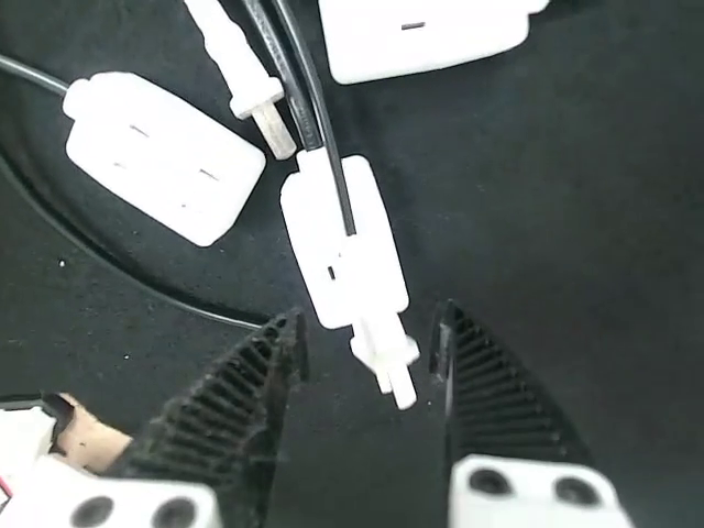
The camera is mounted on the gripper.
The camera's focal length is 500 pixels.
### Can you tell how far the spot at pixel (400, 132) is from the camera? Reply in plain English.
From the lens, the spot at pixel (400, 132) is about 15.4 cm away.

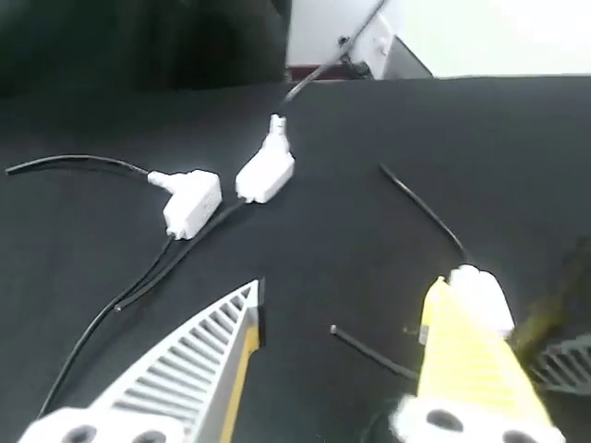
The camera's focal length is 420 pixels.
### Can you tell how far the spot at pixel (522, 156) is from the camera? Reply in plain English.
From the lens, the spot at pixel (522, 156) is about 38.8 cm away.

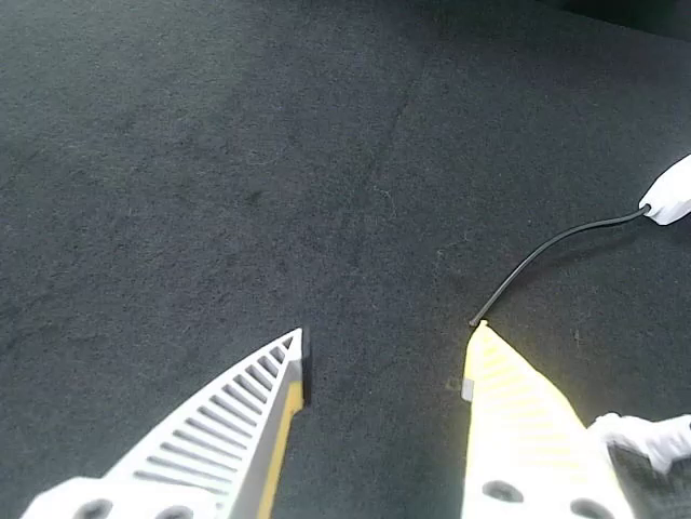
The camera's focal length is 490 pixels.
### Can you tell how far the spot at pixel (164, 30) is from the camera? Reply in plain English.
From the lens, the spot at pixel (164, 30) is about 32.1 cm away.

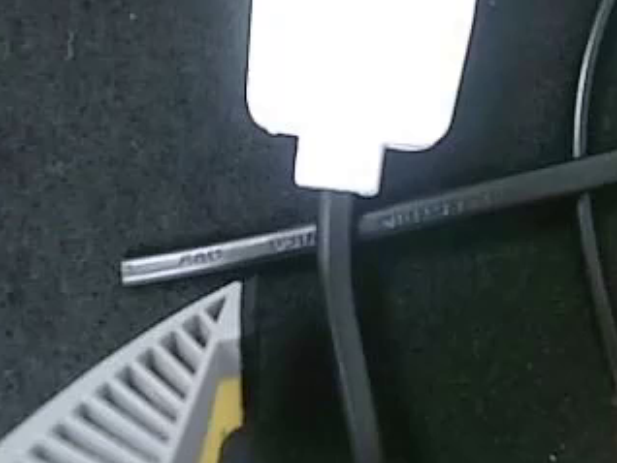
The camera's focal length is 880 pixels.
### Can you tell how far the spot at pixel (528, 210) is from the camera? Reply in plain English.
From the lens, the spot at pixel (528, 210) is about 13.6 cm away.

